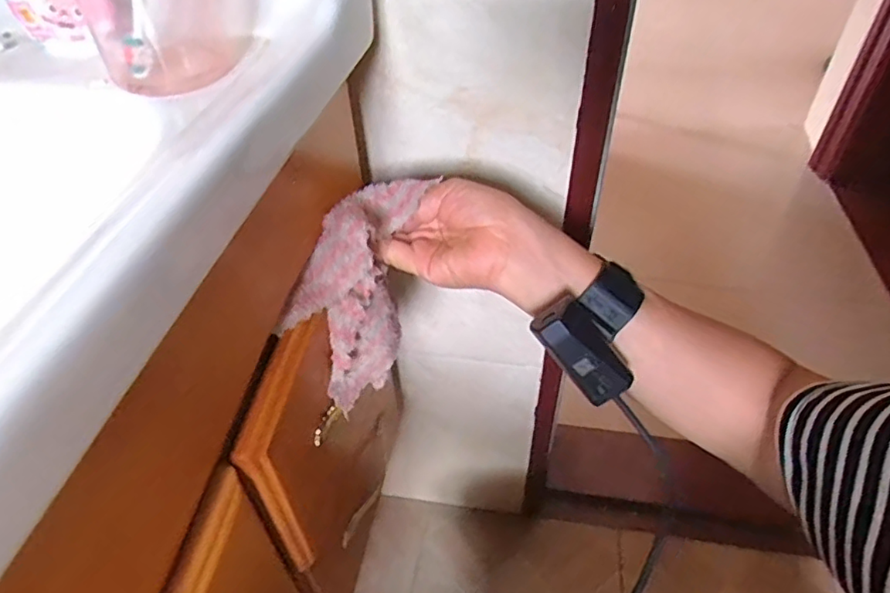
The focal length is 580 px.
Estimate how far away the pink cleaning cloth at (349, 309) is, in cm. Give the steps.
Edges: (402, 180), (345, 415)
Real size ≈ 17.6 cm
Size in pixels = √((402 − 345)² + (415 − 180)²) = 242 px
Depth = focal length × real size / size in pixels = 580 × 17.6 / 242 = 42.2 cm
